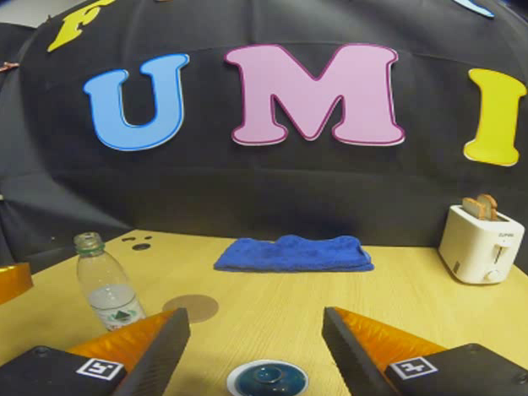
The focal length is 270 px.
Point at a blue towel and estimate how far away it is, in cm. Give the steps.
Position in the image: (297, 254)
Opposite edges: (223, 253), (367, 253)
Apparent size = 367 - 223 = 144 px
Physical size ≈ 34.1 cm
Distance from the camera = focal length × physical size / apparent size = 270 × 34.1 / 144 = 63.9 cm
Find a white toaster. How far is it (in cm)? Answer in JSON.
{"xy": [481, 241], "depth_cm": 39.7}
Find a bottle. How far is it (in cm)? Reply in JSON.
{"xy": [102, 278], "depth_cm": 25.8}
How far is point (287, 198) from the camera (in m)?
0.639
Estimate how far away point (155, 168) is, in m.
0.669
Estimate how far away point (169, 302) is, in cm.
45.5
